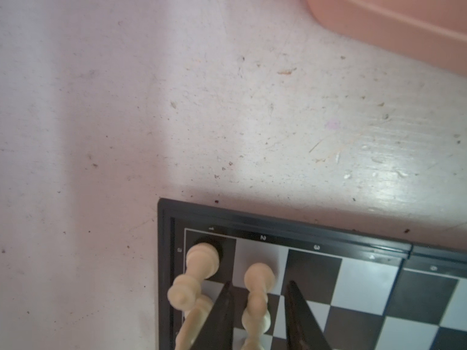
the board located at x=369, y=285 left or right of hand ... Right.
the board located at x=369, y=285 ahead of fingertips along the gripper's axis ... 0.009 meters.
